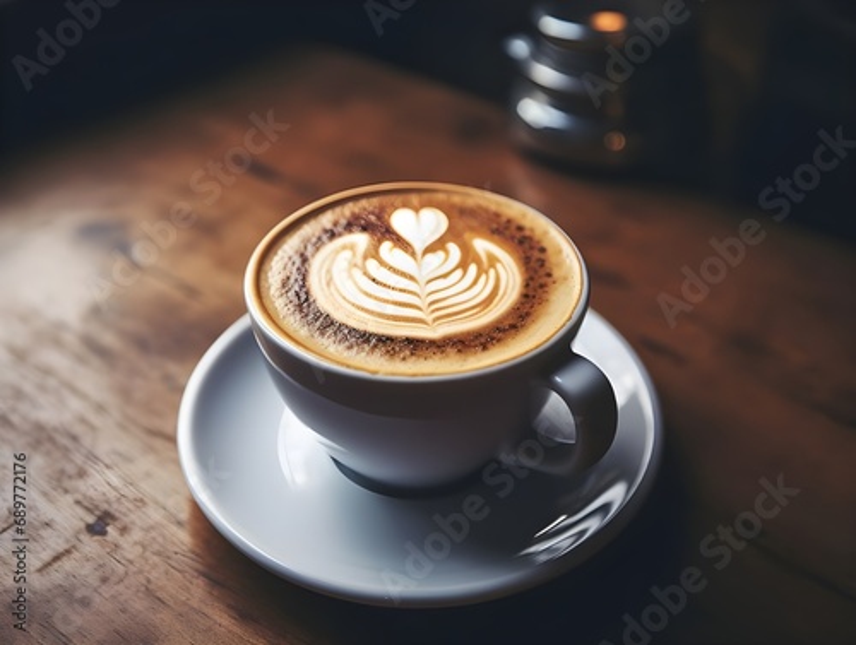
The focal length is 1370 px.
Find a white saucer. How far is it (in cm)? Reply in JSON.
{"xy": [401, 531], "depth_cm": 42.8}
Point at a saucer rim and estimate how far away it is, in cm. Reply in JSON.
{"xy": [430, 594], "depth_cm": 39.6}
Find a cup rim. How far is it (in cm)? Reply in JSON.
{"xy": [384, 377], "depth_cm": 40.0}
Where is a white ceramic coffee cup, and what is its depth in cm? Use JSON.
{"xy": [437, 404], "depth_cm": 40.4}
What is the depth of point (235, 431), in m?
0.459
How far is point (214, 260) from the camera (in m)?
0.567
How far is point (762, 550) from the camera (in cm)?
43.9
